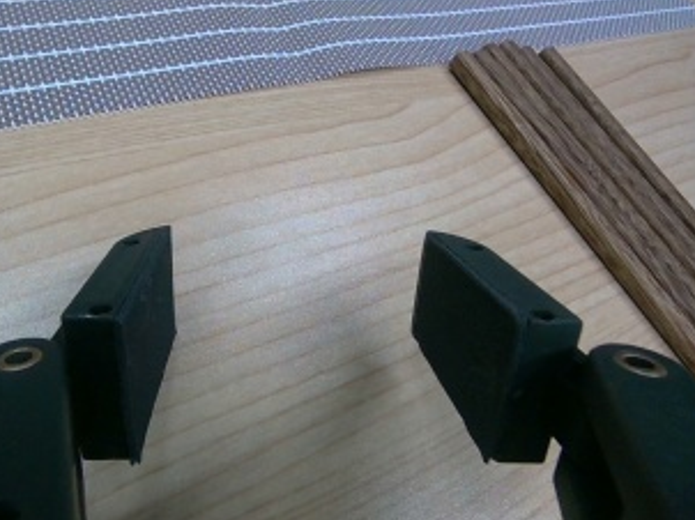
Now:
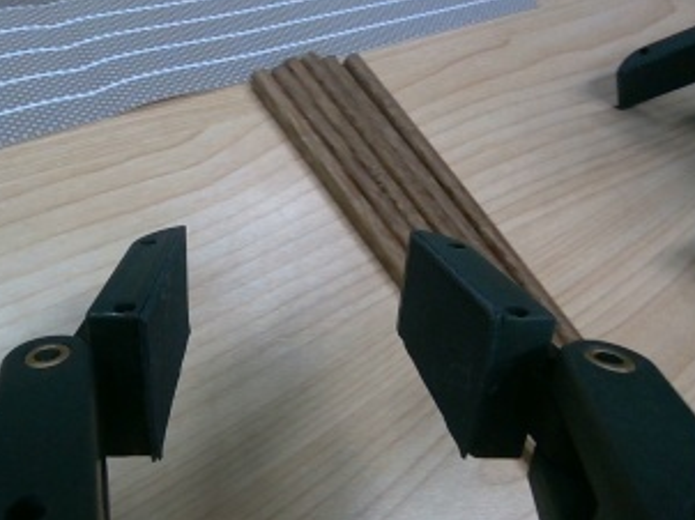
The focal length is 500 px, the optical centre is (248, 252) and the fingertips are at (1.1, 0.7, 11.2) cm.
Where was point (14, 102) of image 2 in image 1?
[213, 54]
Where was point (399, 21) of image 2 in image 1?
[580, 22]
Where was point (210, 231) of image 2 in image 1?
[428, 207]
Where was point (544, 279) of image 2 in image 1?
out of view
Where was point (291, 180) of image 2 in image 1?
[501, 166]
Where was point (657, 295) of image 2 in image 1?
out of view
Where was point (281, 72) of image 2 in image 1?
[484, 56]
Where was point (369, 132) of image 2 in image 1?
[579, 126]
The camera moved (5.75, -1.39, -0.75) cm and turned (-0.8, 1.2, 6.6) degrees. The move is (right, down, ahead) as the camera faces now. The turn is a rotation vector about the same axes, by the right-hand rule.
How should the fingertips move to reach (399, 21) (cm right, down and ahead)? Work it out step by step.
In image 1: (580, 22)
Lens distortion: small
With the camera's turn undone = (580, 22) rotated by (0.8, -1.2, -6.6) degrees = (539, -19)
Parallax in x = 539 - 399 = 140 px
Pixels from centre = 539 - 248 = 291 px
Depth = (focal length · move right - pixels from centre · move ahead) / parallax = (500 · 5.75 - 291 · (-0.75)) / 140 = (2875 - (-218.25)) / 140 = 3093.25 / 140 = 22.1 cm
Right of the camera = (x - centre x) · depth / focal length = (399 - 248) · 22.1 / 500 = 6.7 cm
Down from the camera = (y - centre y) · depth / focal length = (21 - 252) · 22.1 / 500 = -10.2 cm
Offset = (right, down, depth) - fingertips = (6.7, -10.2, 22.1) - (1.1, 0.7, 11.2) = (5.6, -10.9, 10.9) cm
If I closed now, would that point be between the fingertips? no
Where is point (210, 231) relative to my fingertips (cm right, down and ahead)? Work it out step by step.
In image 1: (428, 207)
Lens distortion: small
With the camera's turn undone = (428, 207) rotated by (0.8, -1.2, -6.6) degrees = (410, 181)
Parallax in x = 410 - 210 = 200 px
Pixels from centre = 410 - 248 = 162 px
Depth = (focal length · move right - pixels from centre · move ahead) / parallax = (500 · 5.75 - 162 · (-0.75)) / 200 = (2875 - (-121.5)) / 200 = 2996.5 / 200 = 15.0 cm
Right of the camera = (x - centre x) · depth / focal length = (210 - 248) · 15.0 / 500 = -1.1 cm
Down from the camera = (y - centre y) · depth / focal length = (231 - 252) · 15.0 / 500 = -0.6 cm
Offset = (right, down, depth) - fingertips = (-1.1, -0.6, 15.0) - (1.1, 0.7, 11.2) = (-2.2, -1.3, 3.8) cm
If I closed now, would that point be between the fingertips? no
